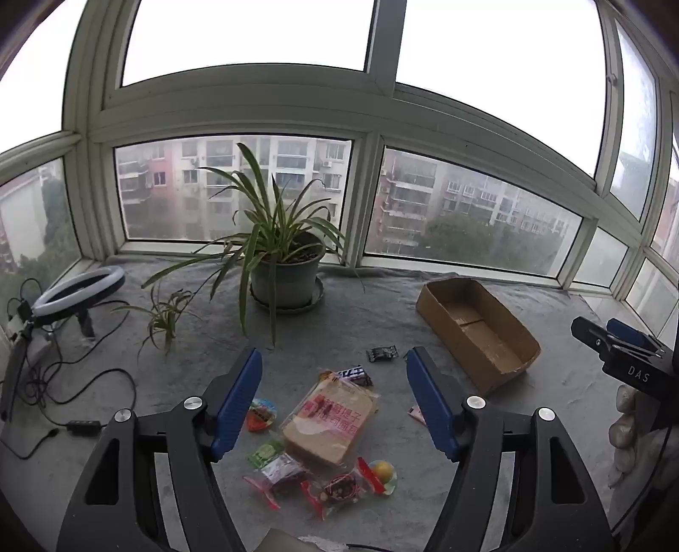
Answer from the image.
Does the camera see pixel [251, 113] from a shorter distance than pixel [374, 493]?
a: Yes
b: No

b

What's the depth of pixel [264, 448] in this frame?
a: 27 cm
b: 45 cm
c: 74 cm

a

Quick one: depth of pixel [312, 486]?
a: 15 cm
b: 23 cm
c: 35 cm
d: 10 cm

b

